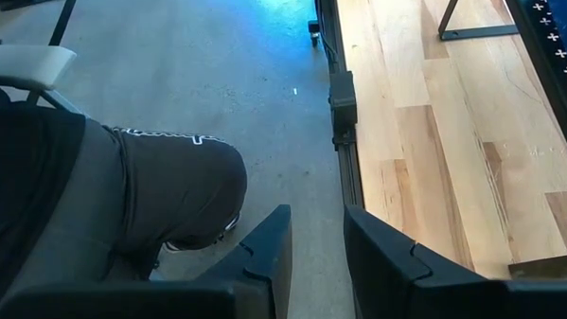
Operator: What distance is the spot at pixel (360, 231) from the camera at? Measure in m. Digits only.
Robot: 0.08
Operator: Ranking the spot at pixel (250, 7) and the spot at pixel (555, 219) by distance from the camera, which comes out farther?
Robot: spot at pixel (250, 7)
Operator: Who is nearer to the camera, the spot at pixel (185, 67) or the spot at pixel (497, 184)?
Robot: spot at pixel (497, 184)
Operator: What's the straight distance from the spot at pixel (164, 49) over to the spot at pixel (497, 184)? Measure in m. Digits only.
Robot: 1.73
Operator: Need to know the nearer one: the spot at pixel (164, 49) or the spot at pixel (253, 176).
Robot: spot at pixel (253, 176)
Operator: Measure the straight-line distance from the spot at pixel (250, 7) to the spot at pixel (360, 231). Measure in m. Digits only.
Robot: 1.86
